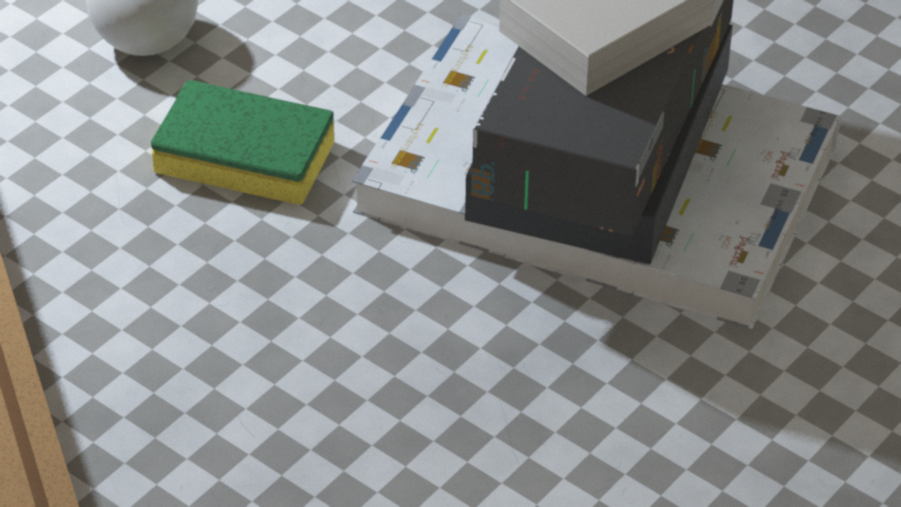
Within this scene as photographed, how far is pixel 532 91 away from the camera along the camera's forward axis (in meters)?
1.39

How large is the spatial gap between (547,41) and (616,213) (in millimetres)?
100

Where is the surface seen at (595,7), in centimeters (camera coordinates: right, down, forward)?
(7.7, -13.1, 139.5)

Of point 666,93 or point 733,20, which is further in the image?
point 733,20

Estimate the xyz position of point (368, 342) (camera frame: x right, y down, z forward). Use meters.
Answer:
(-0.044, 0.048, 1.405)

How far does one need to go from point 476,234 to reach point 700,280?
0.431ft

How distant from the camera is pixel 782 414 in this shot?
1371mm

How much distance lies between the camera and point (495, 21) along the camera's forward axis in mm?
1601

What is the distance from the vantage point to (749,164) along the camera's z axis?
1.47 meters

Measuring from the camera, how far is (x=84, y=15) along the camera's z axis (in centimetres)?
160.1

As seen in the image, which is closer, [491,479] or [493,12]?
[491,479]

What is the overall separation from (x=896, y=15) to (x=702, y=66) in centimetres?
20.9

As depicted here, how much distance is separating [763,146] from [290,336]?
295 mm

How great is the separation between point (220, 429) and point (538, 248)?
20.9 centimetres

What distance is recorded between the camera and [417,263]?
57.04 inches

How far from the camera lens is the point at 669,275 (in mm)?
1414

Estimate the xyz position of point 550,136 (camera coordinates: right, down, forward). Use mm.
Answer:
(52, -61, 1362)

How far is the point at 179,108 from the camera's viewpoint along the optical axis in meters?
1.50

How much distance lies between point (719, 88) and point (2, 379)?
450 mm

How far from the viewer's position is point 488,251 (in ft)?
4.78
